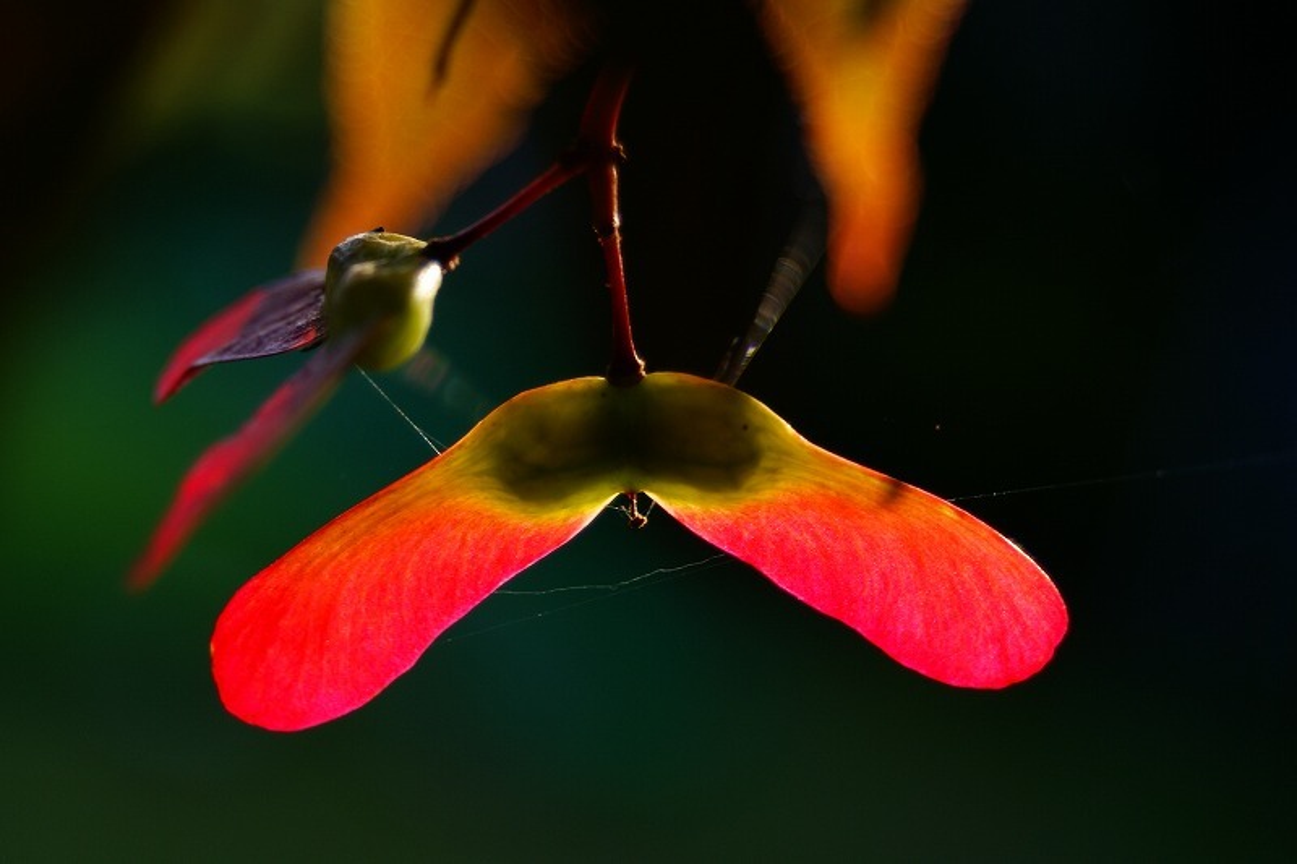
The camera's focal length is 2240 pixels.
width (the red wing near (889, 566)) ... 0.7 centimetres.
the red wing near (889, 566) overall length ... 1.9 centimetres.
the red wing near (889, 566) depth from viewpoint ... 9.7 centimetres.
the red stem near (610, 213) depth from viewpoint ... 8.6 centimetres.
